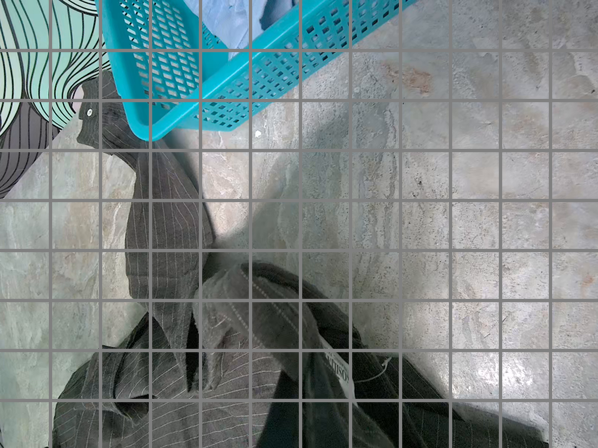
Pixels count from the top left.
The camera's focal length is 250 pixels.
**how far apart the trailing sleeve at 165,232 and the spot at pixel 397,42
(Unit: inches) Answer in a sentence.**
The estimated distance from the spot at pixel 397,42 to the trailing sleeve at 165,232 is 13.0 in.

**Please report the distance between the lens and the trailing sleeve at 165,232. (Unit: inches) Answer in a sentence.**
From the lens, the trailing sleeve at 165,232 is about 12.6 in away.

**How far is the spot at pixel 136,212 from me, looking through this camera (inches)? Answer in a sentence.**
The spot at pixel 136,212 is at a depth of 12.8 in.

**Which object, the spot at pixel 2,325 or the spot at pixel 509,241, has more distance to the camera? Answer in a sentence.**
Of the spot at pixel 2,325 and the spot at pixel 509,241, the one sitting further away is the spot at pixel 2,325.

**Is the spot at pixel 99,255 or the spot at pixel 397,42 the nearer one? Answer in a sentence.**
In the depth comparison of the spot at pixel 99,255 and the spot at pixel 397,42, the closer one is the spot at pixel 397,42.

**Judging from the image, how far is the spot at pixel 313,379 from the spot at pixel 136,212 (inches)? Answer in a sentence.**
The straight-line distance between the spot at pixel 313,379 and the spot at pixel 136,212 is 13.1 in.

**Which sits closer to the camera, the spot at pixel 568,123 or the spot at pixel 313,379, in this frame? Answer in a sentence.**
Looking at the spot at pixel 568,123 and the spot at pixel 313,379, the camera sits closer to the spot at pixel 313,379.

